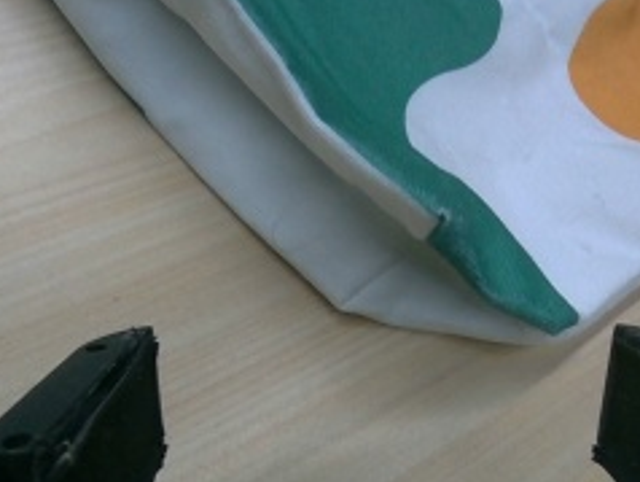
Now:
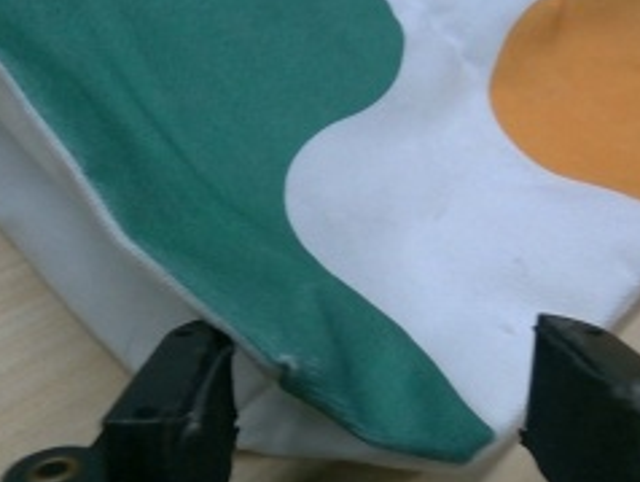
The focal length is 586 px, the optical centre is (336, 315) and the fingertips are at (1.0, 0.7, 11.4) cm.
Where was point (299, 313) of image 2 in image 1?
[443, 189]
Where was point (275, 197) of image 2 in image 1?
[398, 122]
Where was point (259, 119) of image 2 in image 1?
[384, 61]
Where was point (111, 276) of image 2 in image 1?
[263, 169]
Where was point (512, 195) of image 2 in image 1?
[590, 149]
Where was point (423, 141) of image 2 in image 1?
[513, 99]
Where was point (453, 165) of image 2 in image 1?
[538, 122]
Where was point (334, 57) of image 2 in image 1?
[445, 20]
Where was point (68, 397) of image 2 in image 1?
[219, 265]
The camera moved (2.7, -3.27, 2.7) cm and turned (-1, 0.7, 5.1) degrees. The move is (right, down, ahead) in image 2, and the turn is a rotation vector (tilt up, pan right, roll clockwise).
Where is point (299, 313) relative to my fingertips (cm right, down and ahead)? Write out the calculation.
Same point in image 1: (443, 189)
Lens distortion: small
Without the rotation = (443, 189) rotated by (1, -0.7, -5.1) degrees = (424, 170)
Parallax in y = 170 - 313 = -143 px
Pixels from centre = 170 - 315 = -145 px
Depth = (focal length * move down - pixels from centre * move ahead) / parallax = (586 * (-3.27) - (-145) * 2.7) / (-143) = (-1916.22 - (-391.5)) / (-143) = -1524.72 / (-143) = 10.7 cm
Right of the camera = (x - centre x) * depth / focal length = (299 - 336) * 10.7 / 586 = -0.7 cm
Down from the camera = (y - centre y) * depth / focal length = (313 - 315) * 10.7 / 586 = 0.0 cm
From the fingertips = (right, down, depth) - fingertips = (-0.7, 0.0, 10.7) - (1.0, 0.7, 11.4) = (-1.7, -0.7, -0.7) cm
Would closing now pinch that exact spot? yes
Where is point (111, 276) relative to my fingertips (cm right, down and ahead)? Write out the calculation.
Same point in image 1: (263, 169)
Lens distortion: small
Without the rotation = (263, 169) rotated by (1, -0.7, -5.1) degrees = (242, 165)
Parallax in x = 242 - 111 = 131 px
Pixels from centre = 242 - 336 = -94 px
Depth = (focal length * move right - pixels from centre * move ahead) / parallax = (586 * 2.7 - (-94) * 2.7) / 131 = (1582.2 - (-253.8)) / 131 = 1836 / 131 = 14.0 cm
Right of the camera = (x - centre x) * depth / focal length = (111 - 336) * 14.0 / 586 = -5.4 cm
Down from the camera = (y - centre y) * depth / focal length = (276 - 315) * 14.0 / 586 = -0.9 cm
From the fingertips = (right, down, depth) - fingertips = (-5.4, -0.9, 14.0) - (1.0, 0.7, 11.4) = (-6.4, -1.6, 2.6) cm
Would closing now pinch that exact spot? no
